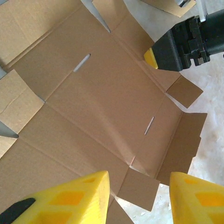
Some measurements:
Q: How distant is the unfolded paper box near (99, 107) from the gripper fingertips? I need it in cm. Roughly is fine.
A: 18 cm.
